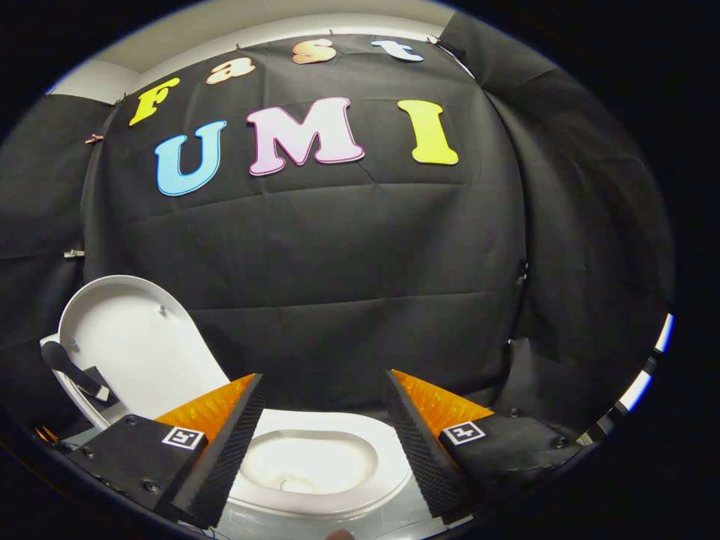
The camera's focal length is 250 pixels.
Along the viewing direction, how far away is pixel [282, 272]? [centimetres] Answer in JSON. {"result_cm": 70.5}
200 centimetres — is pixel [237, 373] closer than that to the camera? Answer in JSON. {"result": true}
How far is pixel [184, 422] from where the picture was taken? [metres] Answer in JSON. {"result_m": 0.066}
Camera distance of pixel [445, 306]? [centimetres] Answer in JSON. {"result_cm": 74.9}
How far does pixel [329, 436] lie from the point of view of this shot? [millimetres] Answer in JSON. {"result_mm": 366}
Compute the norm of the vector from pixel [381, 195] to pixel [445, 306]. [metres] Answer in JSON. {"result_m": 0.439}
